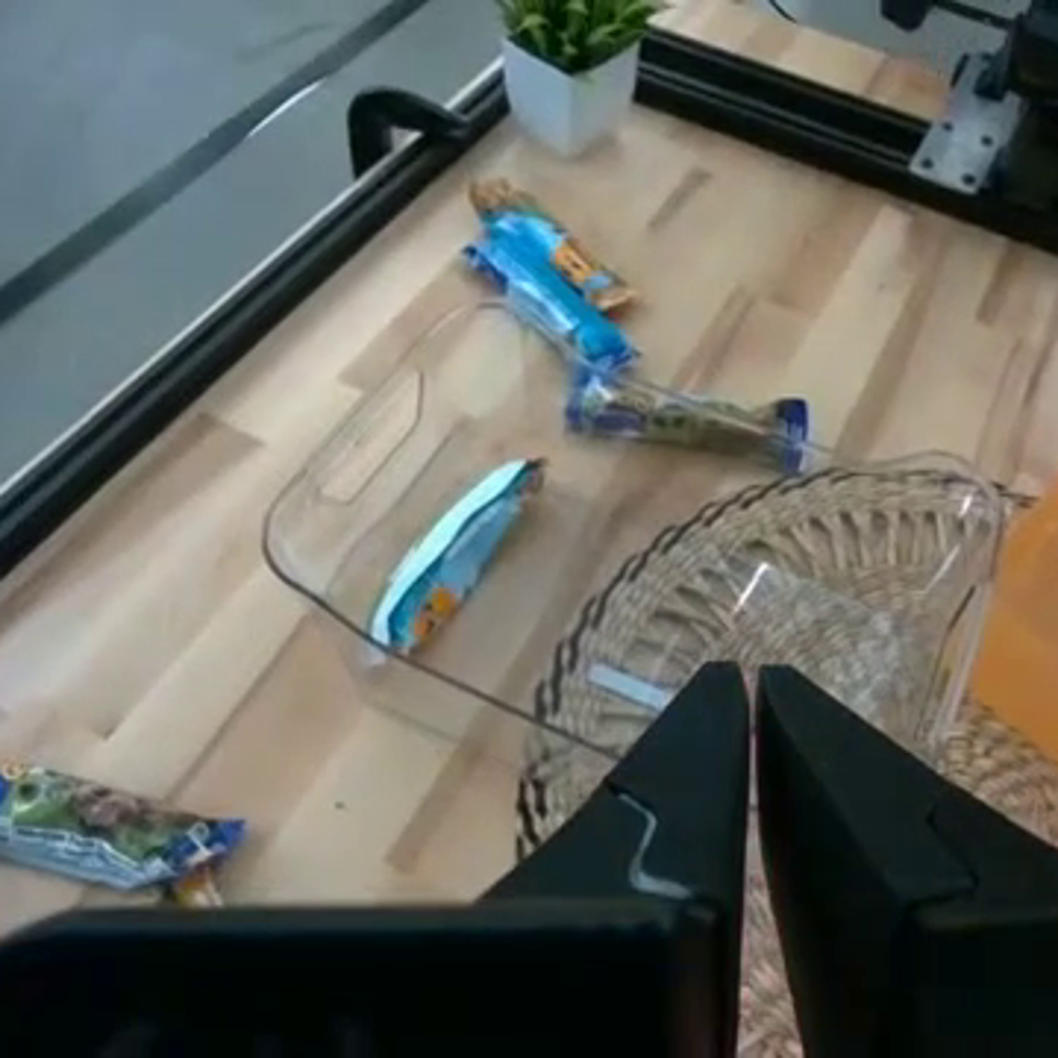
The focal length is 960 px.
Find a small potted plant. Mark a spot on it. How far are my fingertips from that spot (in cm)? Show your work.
Where the fingertips would meet: pixel (752, 704), depth ≈ 11.0 cm
Small potted plant: pixel (559, 69), depth ≈ 59.8 cm
Ahead = object depth - fingertip depth = 59.8 - 11.0 = 48.8 cm
Right of the fingertips ≈ -7.6 cm
Down from the fingertips ≈ -31.5 cm
Straight-line distance = √(ahead² + right² + down²) = √(48.8² + (-7.6)² + (-31.5)²) = 58.6 cm
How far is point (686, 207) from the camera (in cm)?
63.9
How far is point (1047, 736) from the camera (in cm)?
41.8
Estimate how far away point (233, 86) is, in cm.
204.3
